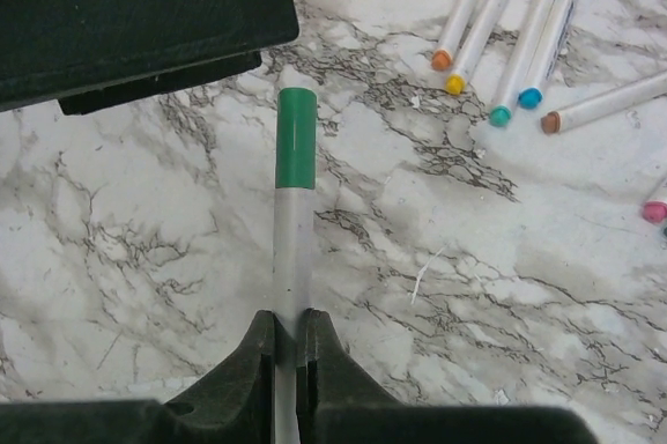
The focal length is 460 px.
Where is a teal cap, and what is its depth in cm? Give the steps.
Pixel: (295, 119)
Edges: (295, 186), (297, 88)
Span in pixels = sqrt((297 - 295)^2 + (186 - 88)^2) = 98 px
Physical span ≈ 3.0 cm
Distance from the camera = focal length * physical span / span in pixels = 460 * 3.0 / 98 = 14.1 cm
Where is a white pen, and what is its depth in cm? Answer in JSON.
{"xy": [511, 82], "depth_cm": 27.5}
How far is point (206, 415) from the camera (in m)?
0.068
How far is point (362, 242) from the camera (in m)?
0.288
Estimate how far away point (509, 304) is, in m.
0.260
